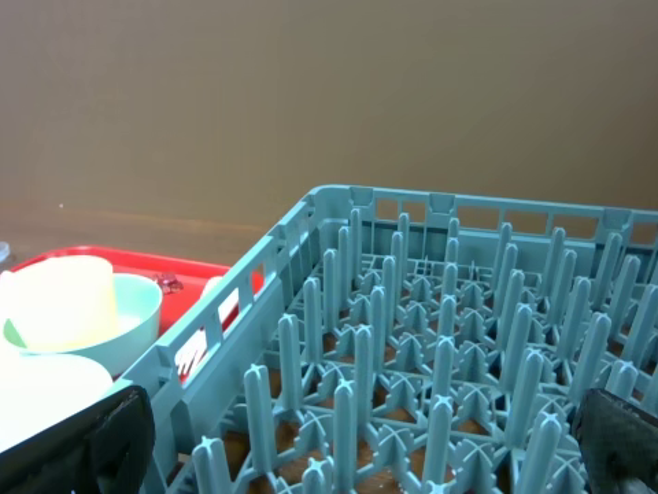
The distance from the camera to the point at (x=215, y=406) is 313 millimeters.
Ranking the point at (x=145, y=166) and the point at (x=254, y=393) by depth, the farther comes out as the point at (x=145, y=166).
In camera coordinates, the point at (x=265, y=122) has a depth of 620 millimeters.
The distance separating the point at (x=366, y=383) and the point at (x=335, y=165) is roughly 362 millimeters.
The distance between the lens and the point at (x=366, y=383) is 326 millimeters.
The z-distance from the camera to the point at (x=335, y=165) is 618 millimeters.
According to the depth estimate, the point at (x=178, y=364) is 304 millimeters from the camera.
